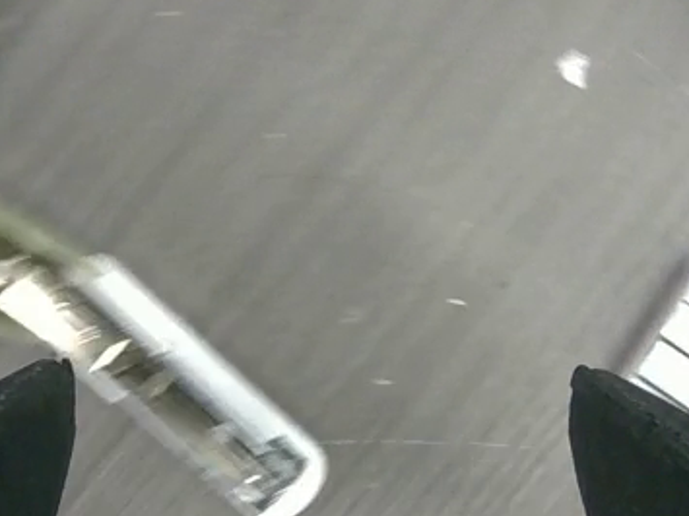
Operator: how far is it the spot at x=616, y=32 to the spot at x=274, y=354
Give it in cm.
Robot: 14.8cm
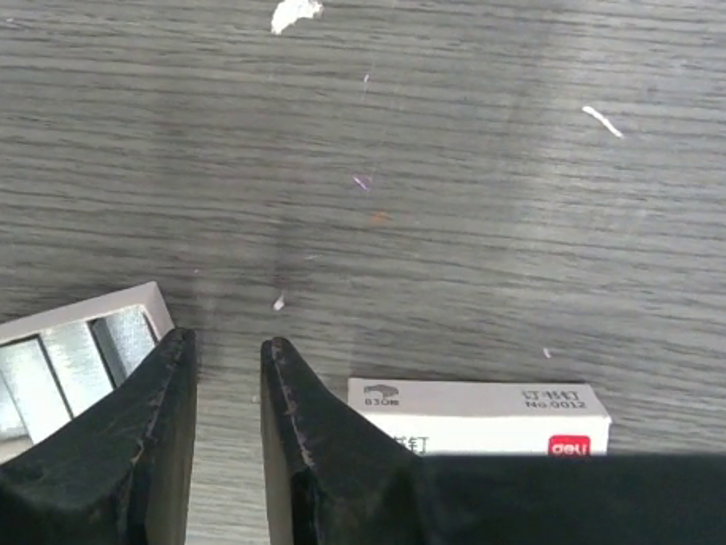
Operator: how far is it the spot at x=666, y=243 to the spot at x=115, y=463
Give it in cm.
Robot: 12.3cm
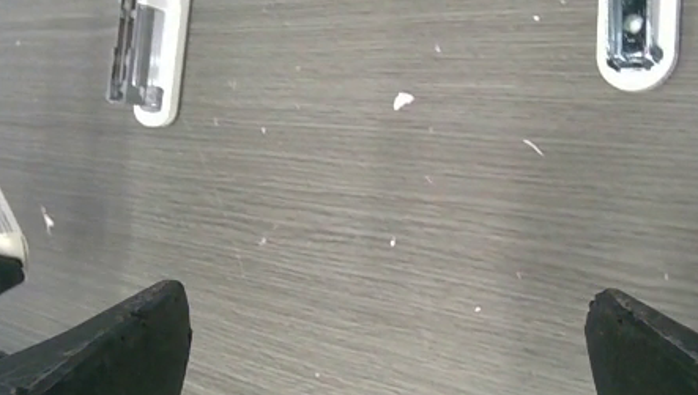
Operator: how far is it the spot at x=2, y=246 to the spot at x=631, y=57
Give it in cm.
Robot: 30.7cm
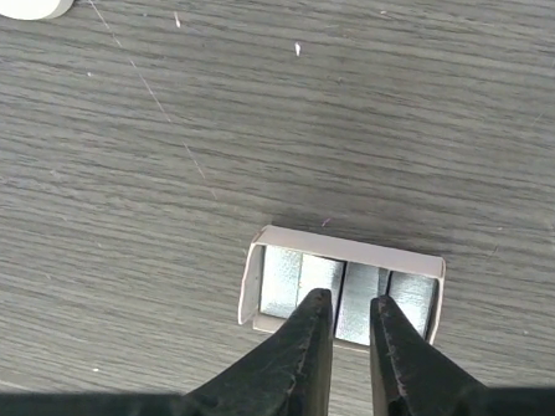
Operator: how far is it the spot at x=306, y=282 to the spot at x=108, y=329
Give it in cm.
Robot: 8.3cm
